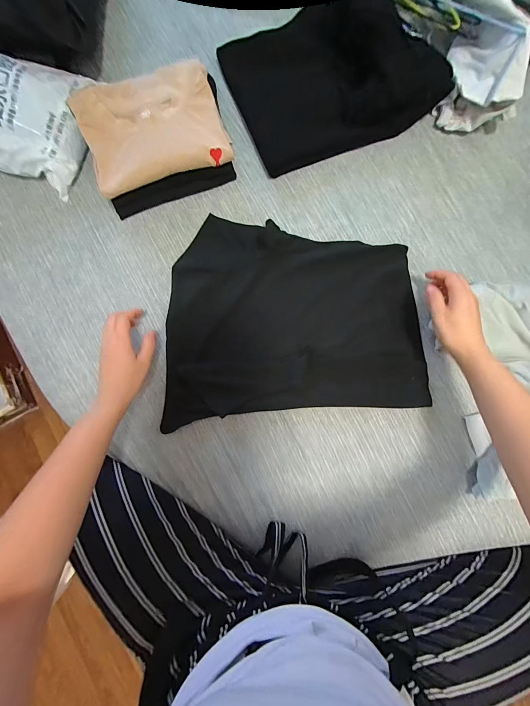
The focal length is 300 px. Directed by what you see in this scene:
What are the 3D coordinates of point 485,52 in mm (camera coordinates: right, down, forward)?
(349, -475, 468)

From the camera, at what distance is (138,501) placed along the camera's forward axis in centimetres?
46.6

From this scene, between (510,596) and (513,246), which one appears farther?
(513,246)

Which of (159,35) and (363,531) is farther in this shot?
(159,35)

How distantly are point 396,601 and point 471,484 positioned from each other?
20.9cm

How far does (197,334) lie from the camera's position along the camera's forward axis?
1.595 ft

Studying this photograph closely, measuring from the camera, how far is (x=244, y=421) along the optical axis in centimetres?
49.2

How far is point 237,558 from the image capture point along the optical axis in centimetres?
47.5

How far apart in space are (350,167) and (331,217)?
0.323ft

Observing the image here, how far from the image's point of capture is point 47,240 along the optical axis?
52.1 centimetres

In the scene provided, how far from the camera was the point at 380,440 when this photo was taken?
483mm

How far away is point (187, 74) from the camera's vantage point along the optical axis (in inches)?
19.14

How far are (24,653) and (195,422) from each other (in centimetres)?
28.9

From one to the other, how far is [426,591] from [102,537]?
486 mm

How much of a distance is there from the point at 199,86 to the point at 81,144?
230 millimetres

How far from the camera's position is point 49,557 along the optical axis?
29.6 centimetres

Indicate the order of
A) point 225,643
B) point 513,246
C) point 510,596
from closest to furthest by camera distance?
point 225,643 < point 510,596 < point 513,246

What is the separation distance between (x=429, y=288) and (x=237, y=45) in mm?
561

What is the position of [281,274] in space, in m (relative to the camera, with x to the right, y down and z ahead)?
(0.028, -0.133, 0.500)

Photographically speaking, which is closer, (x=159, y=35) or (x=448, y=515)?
(x=448, y=515)

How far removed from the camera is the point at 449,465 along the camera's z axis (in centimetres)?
47.6

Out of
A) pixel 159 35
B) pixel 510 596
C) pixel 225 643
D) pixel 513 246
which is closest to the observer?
pixel 225 643

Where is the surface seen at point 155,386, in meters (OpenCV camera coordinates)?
(-0.183, 0.056, 0.495)
